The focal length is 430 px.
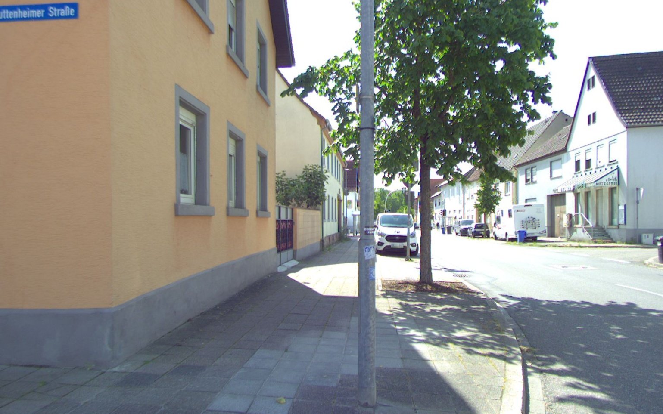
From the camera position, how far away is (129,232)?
432 centimetres

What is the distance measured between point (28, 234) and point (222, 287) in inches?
136

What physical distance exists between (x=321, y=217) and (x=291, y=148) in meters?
3.73

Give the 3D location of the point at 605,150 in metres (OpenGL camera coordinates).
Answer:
(18.30, 3.62, -28.95)

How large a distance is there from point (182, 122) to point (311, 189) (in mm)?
13657

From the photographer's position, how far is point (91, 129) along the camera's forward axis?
4008mm

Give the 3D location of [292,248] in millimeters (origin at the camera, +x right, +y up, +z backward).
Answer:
(-1395, -1443, -15233)

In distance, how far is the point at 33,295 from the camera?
13.1 feet

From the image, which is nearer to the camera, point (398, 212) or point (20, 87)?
point (20, 87)

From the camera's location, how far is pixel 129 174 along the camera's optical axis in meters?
4.36

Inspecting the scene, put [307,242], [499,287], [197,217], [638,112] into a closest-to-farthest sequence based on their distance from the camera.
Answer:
[197,217]
[499,287]
[307,242]
[638,112]

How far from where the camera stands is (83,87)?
4020mm

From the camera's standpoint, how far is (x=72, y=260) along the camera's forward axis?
399 cm

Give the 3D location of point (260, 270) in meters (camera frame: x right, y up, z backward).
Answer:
(-1.67, -1.46, -10.00)

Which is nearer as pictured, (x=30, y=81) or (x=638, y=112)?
(x=30, y=81)

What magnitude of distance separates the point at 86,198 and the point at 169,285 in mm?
1548

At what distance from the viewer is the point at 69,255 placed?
3.98 m

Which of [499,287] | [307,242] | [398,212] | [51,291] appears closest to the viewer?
[51,291]

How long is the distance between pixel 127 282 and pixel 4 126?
1.81 meters

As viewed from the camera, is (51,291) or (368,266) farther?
(368,266)

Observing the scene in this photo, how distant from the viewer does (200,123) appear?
21.8 ft

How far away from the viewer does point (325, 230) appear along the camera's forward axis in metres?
24.2

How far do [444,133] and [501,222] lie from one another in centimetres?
2879
